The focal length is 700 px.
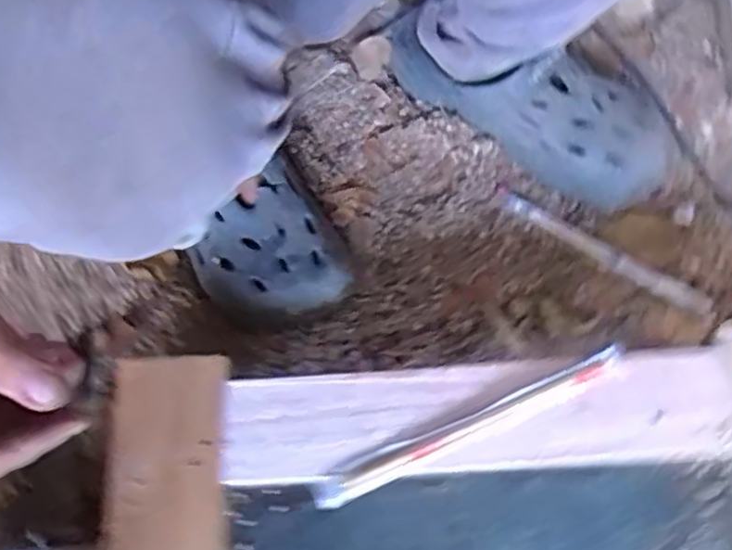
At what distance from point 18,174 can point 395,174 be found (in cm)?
46.3

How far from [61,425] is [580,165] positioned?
0.46 metres

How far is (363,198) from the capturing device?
65.1cm

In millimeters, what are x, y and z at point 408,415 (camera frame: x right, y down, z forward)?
(29, 96, 477)

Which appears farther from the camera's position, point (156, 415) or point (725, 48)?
point (725, 48)

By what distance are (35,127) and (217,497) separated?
335mm

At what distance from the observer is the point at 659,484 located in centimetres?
46.4

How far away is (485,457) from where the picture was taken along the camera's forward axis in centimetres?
47.5

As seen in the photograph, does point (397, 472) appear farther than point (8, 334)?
Yes

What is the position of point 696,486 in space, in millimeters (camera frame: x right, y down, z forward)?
(219, 140, 461)

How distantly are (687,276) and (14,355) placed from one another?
554 mm

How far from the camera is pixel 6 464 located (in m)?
0.33

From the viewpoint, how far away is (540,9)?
50.0cm

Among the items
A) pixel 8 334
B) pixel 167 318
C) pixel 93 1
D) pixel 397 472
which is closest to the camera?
pixel 93 1

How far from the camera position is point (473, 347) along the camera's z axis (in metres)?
0.59

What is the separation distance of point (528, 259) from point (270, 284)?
0.763 ft

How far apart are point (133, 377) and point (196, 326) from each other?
0.364 feet

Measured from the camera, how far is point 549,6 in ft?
1.61

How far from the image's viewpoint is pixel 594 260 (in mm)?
627

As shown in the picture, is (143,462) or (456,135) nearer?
(143,462)

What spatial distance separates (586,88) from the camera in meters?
0.62

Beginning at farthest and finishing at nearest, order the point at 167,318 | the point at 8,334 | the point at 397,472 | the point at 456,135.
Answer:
1. the point at 456,135
2. the point at 167,318
3. the point at 397,472
4. the point at 8,334

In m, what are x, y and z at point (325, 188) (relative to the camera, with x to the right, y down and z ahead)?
(-0.037, -0.080, 0.648)
